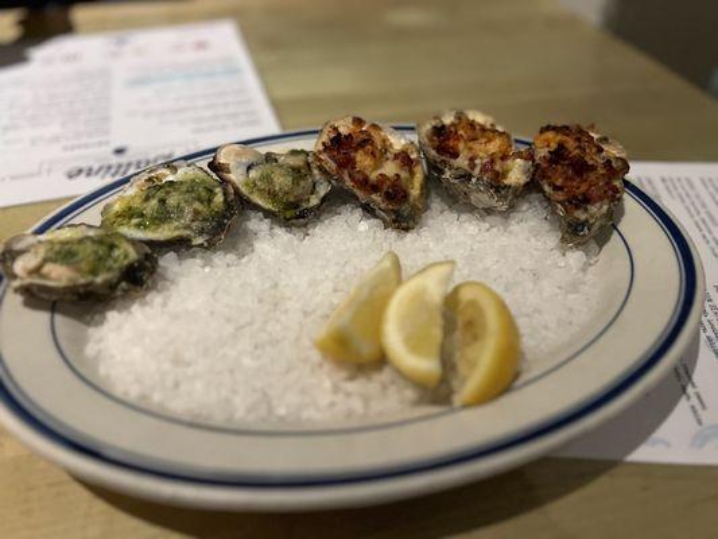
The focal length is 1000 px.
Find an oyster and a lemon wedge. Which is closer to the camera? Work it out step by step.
Oyster: pixel (173, 206), depth: about 54.6 cm
Lemon wedge: pixel (418, 324), depth: about 46.9 cm
Depths: 46.9 < 54.6
Closer to the camera: lemon wedge
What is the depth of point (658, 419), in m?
0.486
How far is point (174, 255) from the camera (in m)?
0.544
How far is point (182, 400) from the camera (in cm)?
46.1
